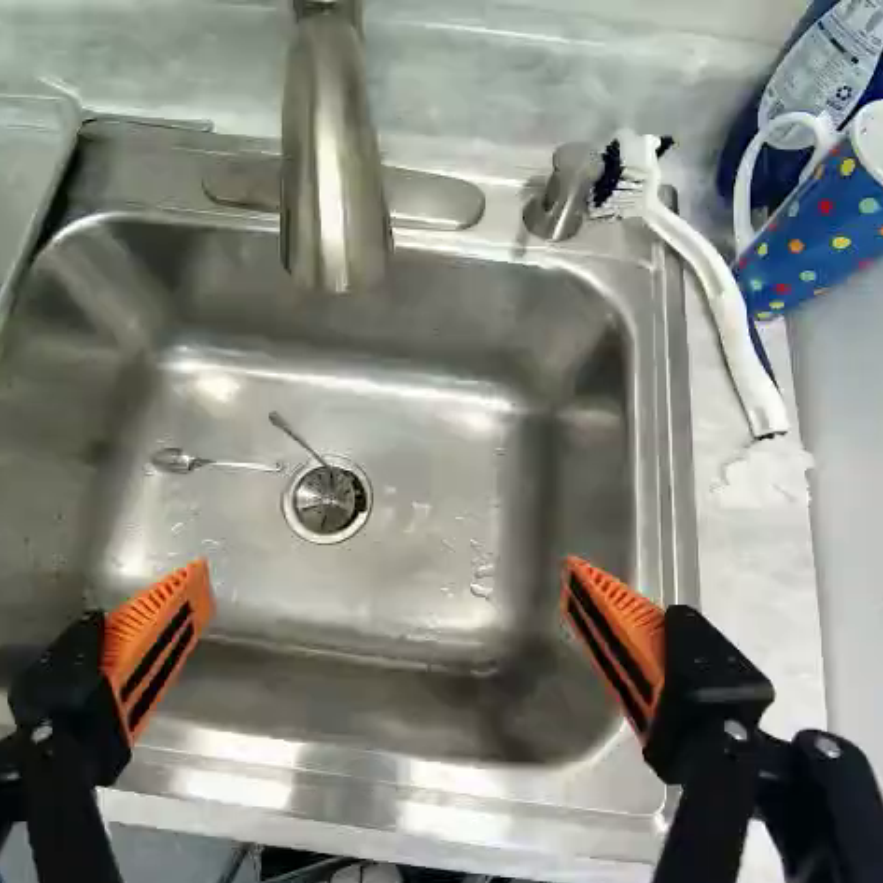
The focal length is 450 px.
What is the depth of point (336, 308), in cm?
49.4
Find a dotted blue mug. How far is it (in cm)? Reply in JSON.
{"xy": [852, 206], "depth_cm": 26.5}
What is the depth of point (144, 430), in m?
0.558
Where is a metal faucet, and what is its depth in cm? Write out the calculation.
Location: (335, 159)
Edge pixels: (282, 146), (378, 146)
Size in the image = 378 - 282 = 96 px
Actual size ≈ 4.0 cm
Depth = focal length * actual size / size in the image = 450 * 4.0 / 96 = 18.8 cm
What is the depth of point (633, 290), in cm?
39.1
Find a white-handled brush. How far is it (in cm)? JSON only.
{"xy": [717, 280], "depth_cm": 36.8}
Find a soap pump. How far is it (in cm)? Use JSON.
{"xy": [566, 191], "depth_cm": 36.0}
